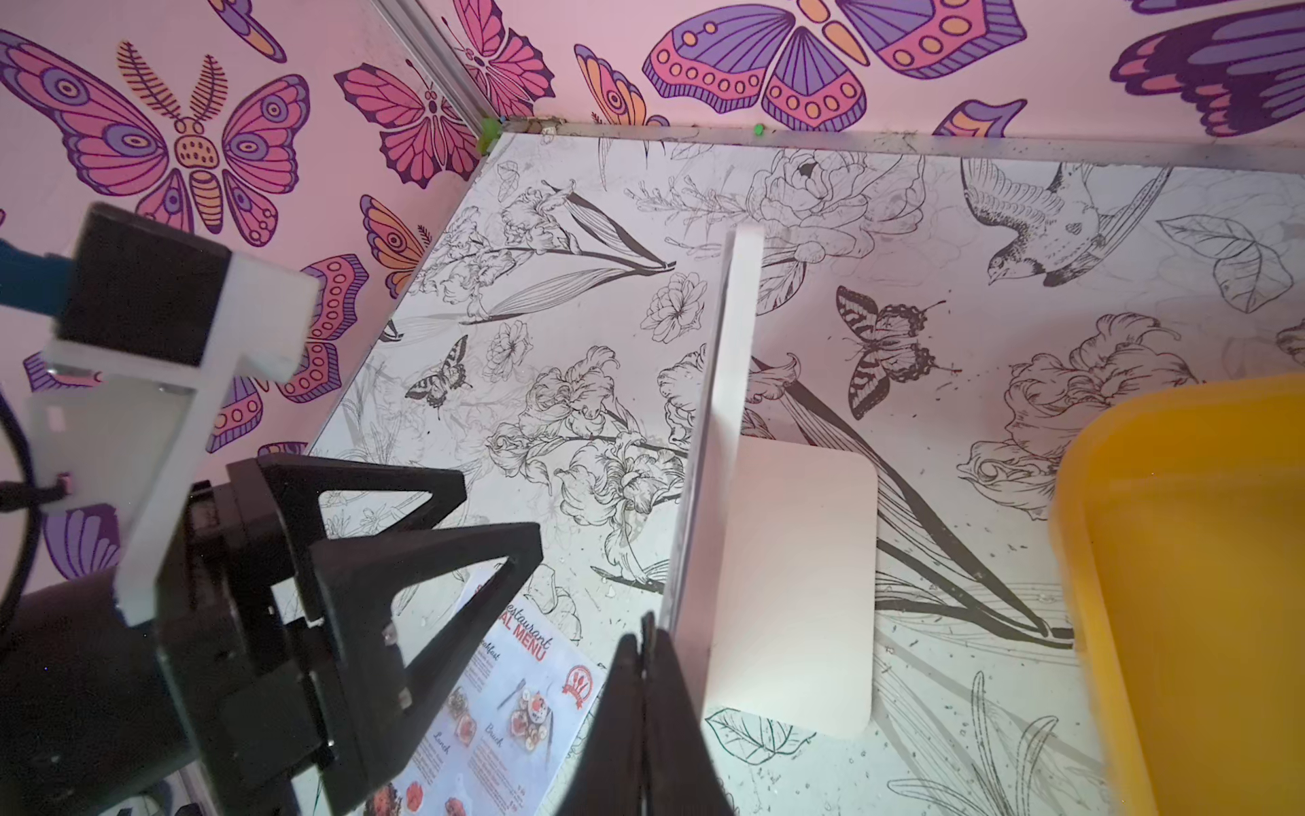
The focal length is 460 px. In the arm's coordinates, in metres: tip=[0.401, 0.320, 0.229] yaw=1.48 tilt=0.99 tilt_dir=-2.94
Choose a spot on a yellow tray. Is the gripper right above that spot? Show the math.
Yellow tray: at (1180, 485)
Where the gripper would land: (784, 654)
Gap right in the picture ≈ 0.198 m
Gap up in the picture ≈ 0.071 m
Picture right, in the arm's axes = (cos(yaw), sin(yaw)) = (cos(1.48), sin(1.48)) = (0.091, 0.996)
Picture up, in the arm's axes = (-sin(yaw), cos(yaw)) = (-0.996, 0.091)
Move = gap right * picture right + gap up * picture up = 0.198 * (0.091, 0.996) + 0.071 * (-0.996, 0.091) = (-0.053, 0.204) m
Target = tip + move = (0.401, 0.320) + (-0.053, 0.204) = (0.348, 0.524) m
Length of the move = sqrt((-0.053)^2 + 0.204^2) = 0.211 m
Lined up (within 0.02 m)? 0.211 >= 0.02, so no
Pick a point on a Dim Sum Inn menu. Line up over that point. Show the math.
Dim Sum Inn menu: at (491, 752)
Where the gripper would land: (784, 654)
Gap right in the picture ≈ -0.209 m
Gap up in the picture ≈ -0.061 m
Picture right, in the arm's axes = (cos(yaw), sin(yaw)) = (cos(1.48), sin(1.48)) = (0.091, 0.996)
Picture up, in the arm's axes = (-sin(yaw), cos(yaw)) = (-0.996, 0.091)
Move = gap right * picture right + gap up * picture up = -0.209 * (0.091, 0.996) + (-0.061) * (-0.996, 0.091) = (0.042, -0.214) m
Target = tip + move = (0.401, 0.320) + (0.042, -0.214) = (0.443, 0.106) m
Length of the move = sqrt(0.042^2 + (-0.214)^2) = 0.218 m
Already lined up (within 0.02 m)? 0.218 >= 0.02, so no
